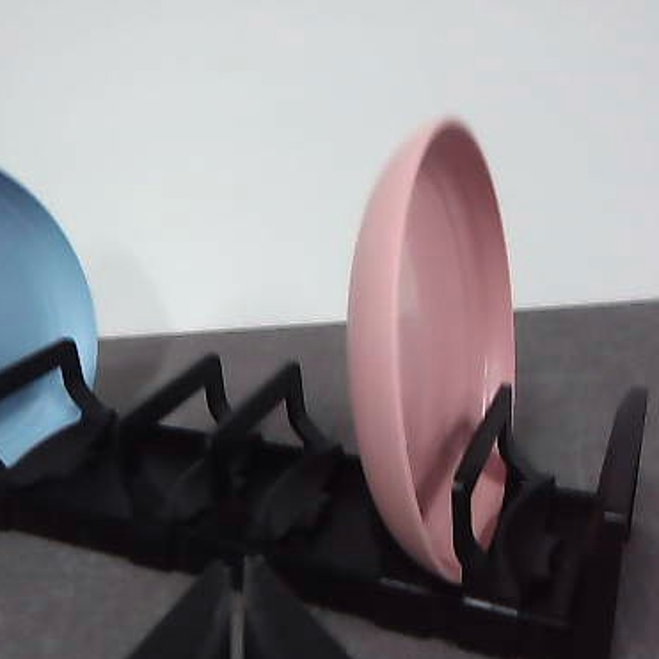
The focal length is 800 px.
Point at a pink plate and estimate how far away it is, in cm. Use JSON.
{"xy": [428, 290], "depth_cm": 38.7}
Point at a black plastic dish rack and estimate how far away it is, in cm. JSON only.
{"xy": [150, 491], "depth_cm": 41.2}
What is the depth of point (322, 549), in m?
0.410
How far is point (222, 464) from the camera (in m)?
0.385
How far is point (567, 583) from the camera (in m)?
0.366
